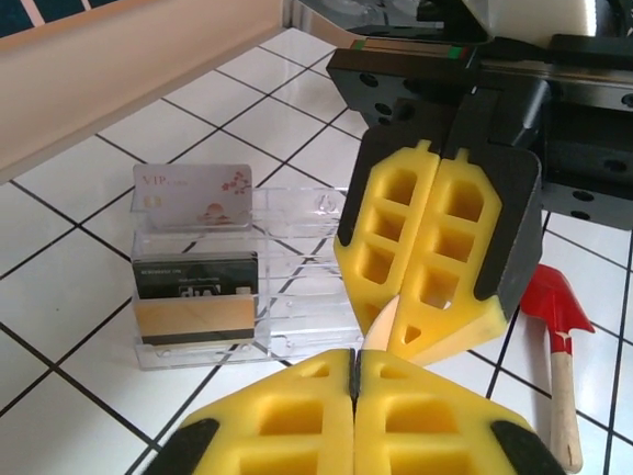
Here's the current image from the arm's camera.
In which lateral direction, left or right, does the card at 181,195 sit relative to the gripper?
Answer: left
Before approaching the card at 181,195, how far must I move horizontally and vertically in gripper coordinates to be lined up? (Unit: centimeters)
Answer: left 13.0; down 6.1
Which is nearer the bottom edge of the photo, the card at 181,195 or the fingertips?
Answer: the fingertips
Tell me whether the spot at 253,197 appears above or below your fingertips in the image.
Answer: above
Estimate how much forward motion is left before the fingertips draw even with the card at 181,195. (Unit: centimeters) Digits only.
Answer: 23.0
